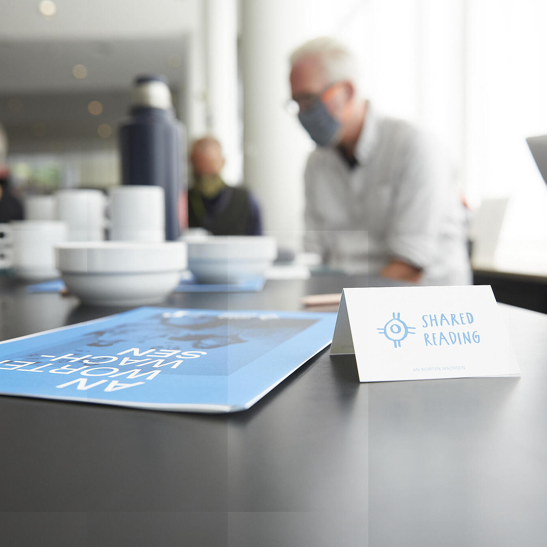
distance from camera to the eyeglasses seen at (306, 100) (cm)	178
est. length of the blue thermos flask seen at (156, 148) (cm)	25
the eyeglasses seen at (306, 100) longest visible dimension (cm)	15
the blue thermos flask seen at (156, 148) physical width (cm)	10
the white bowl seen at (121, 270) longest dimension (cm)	14
